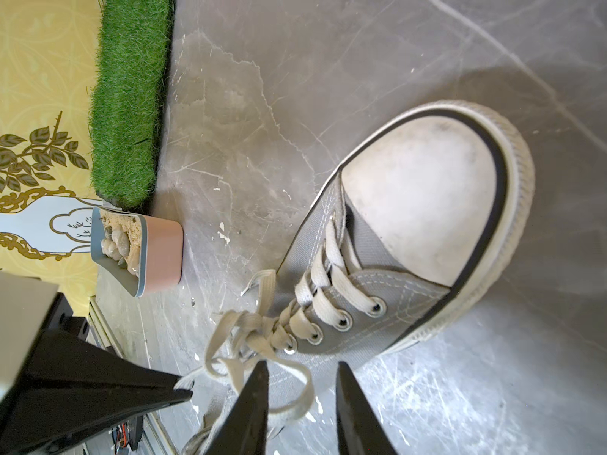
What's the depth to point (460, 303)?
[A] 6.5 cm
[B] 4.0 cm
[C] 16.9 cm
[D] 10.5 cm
D
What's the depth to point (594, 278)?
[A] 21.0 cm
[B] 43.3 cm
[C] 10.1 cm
C
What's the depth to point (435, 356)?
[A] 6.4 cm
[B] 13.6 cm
B
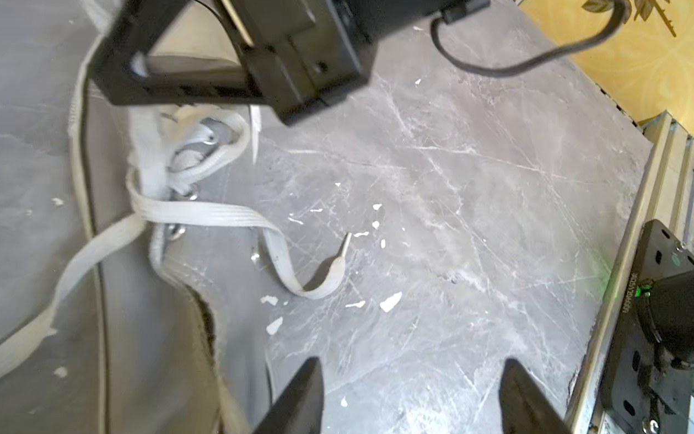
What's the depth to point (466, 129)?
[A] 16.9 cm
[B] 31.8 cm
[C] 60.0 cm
B
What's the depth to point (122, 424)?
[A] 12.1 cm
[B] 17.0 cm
B
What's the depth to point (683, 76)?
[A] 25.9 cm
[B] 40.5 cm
B
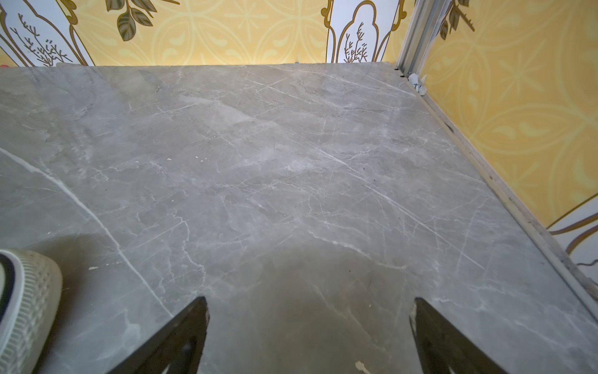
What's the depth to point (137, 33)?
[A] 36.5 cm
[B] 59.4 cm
A
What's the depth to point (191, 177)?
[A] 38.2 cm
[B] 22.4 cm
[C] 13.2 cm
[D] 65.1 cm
B
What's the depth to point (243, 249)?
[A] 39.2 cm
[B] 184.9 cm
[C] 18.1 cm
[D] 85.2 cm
C
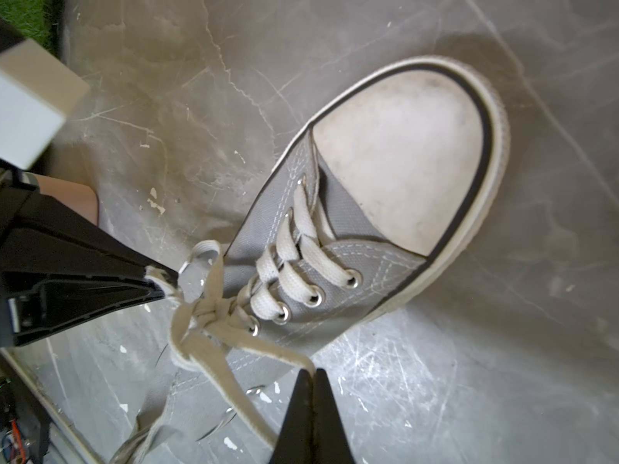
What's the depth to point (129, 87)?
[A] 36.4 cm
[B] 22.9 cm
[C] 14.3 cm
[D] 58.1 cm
B
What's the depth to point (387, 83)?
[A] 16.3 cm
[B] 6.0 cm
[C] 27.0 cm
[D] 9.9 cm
D
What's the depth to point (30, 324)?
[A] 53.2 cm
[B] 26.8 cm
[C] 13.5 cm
C
